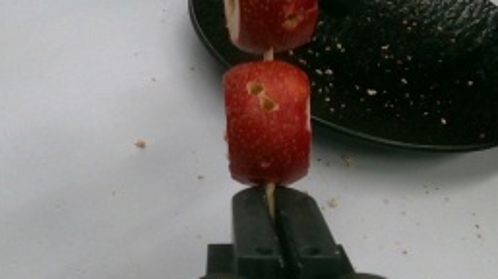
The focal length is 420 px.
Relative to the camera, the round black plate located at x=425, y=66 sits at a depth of 10in.
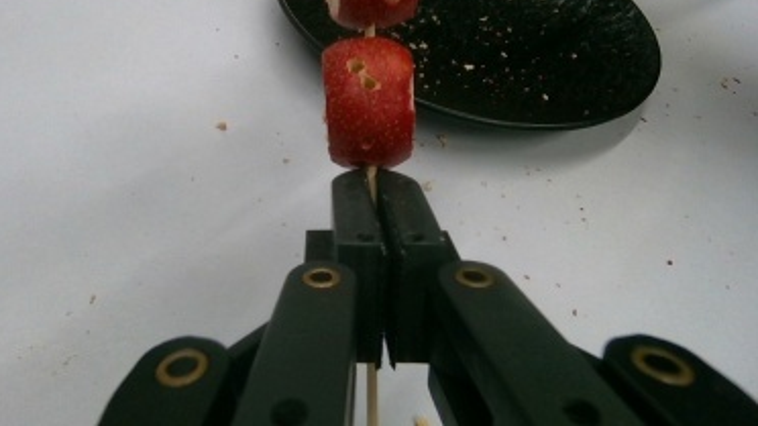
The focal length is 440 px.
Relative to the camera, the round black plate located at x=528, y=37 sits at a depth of 10in.
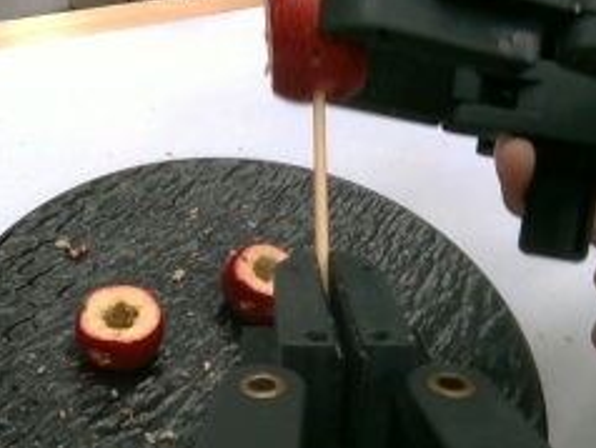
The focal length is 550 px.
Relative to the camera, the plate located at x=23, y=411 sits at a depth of 7in.
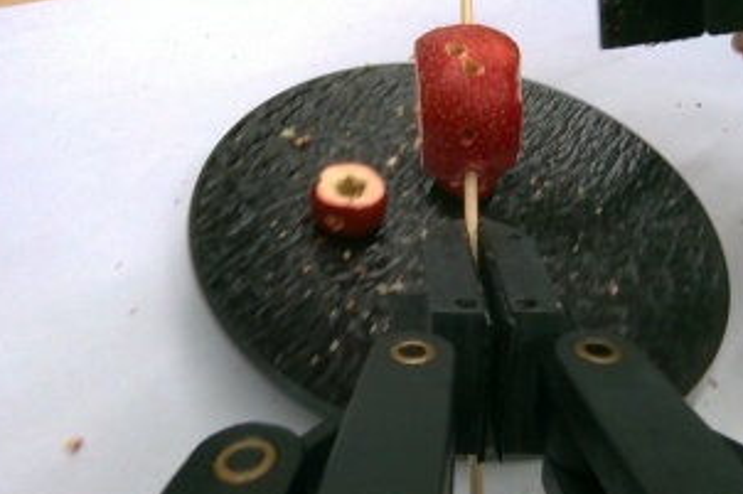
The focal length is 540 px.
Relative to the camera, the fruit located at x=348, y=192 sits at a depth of 8in.
